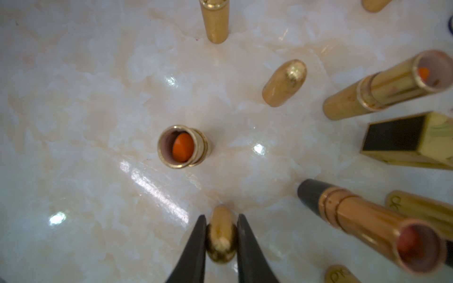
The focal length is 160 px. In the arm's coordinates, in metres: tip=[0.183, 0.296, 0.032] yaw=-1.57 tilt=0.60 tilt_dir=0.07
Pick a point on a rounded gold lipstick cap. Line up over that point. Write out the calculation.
Rounded gold lipstick cap: at (221, 235)
Going straight down, the gripper lands at: (222, 226)
Offset right in the image ≈ 0.000 m
Offset up in the image ≈ 0.003 m
Image right, in the arm's axes = (cos(yaw), sin(yaw)) = (cos(-1.57), sin(-1.57)) = (0.001, -1.000)
Image up, in the arm's axes = (-sin(yaw), cos(yaw)) = (1.000, 0.001)
Move = offset right × image right + offset up × image up = 0.000 × (0.001, -1.000) + 0.003 × (1.000, 0.001) = (0.003, 0.000) m
Goal = tip + move = (0.183, 0.296) + (0.003, 0.000) = (0.186, 0.296) m
Length of the move = √(0.003² + 0.000²) = 0.003 m
Lined up already (within 0.02 m)? 0.003 < 0.02, so yes
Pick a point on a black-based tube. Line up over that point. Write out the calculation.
Black-based tube: at (367, 220)
Going straight down, the gripper lands at: (222, 226)
Offset right in the image ≈ 0.057 m
Offset up in the image ≈ 0.016 m
Image right, in the arm's axes = (cos(yaw), sin(yaw)) = (cos(-1.57), sin(-1.57)) = (0.001, -1.000)
Image up, in the arm's axes = (-sin(yaw), cos(yaw)) = (1.000, 0.001)
Move = offset right × image right + offset up × image up = 0.057 × (0.001, -1.000) + 0.016 × (1.000, 0.001) = (0.016, -0.057) m
Goal = tip + move = (0.183, 0.296) + (0.016, -0.057) = (0.199, 0.239) m
Length of the move = √(0.016² + (-0.057)²) = 0.059 m
Lined up already (within 0.02 m)? 0.059 ≥ 0.02, so no
